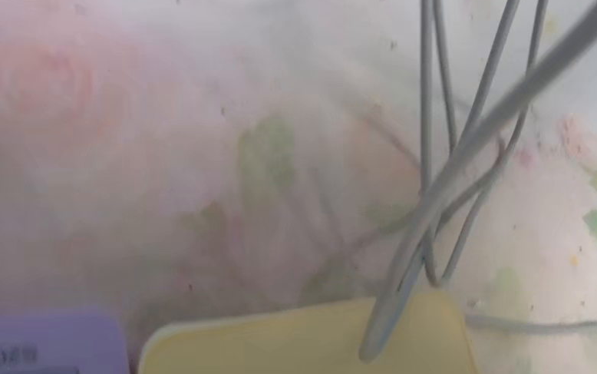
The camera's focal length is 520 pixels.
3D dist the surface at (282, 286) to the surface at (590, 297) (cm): 18.7
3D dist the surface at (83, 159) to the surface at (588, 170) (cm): 29.2
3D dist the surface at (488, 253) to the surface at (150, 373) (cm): 18.4
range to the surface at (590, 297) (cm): 27.7
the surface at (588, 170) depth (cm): 32.8
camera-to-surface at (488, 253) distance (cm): 26.3
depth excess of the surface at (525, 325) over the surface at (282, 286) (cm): 3.5
